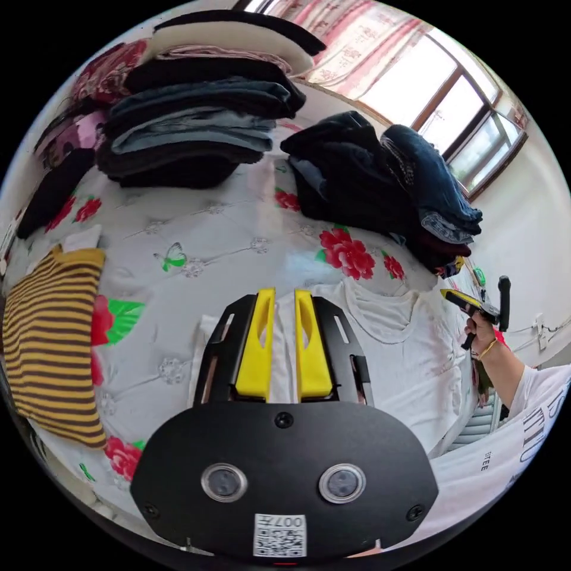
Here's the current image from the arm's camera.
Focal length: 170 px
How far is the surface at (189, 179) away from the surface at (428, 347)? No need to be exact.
73 cm

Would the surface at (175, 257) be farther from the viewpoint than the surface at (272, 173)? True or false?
False

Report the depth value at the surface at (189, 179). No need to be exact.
Around 29 cm.

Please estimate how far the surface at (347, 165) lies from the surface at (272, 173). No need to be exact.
Looks like 24 cm.

